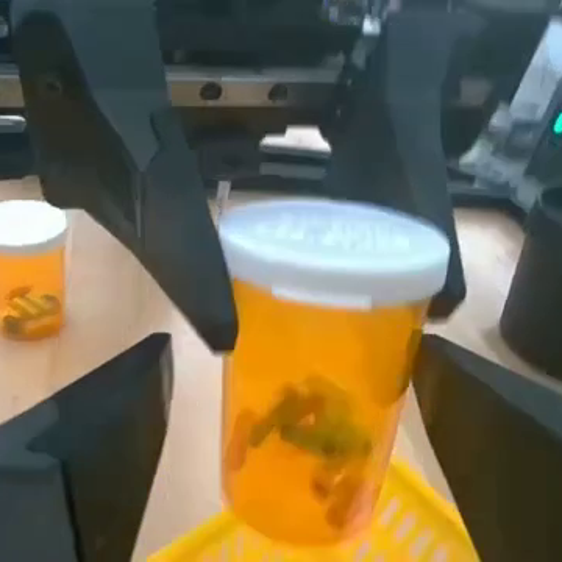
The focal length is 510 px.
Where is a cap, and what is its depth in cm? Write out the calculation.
Location: (334, 253)
Edges: (225, 253), (448, 253)
Span in pixels = 448 - 225 = 223 px
Physical span ~ 4.3 cm
Depth = focal length * physical span / span in pixels = 510 * 4.3 / 223 = 9.8 cm
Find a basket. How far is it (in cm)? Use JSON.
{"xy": [403, 523], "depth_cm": 18.8}
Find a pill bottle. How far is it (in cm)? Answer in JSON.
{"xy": [323, 392], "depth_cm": 9.6}
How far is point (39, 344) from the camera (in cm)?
28.5
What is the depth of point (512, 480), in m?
0.072
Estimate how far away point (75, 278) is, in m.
0.337
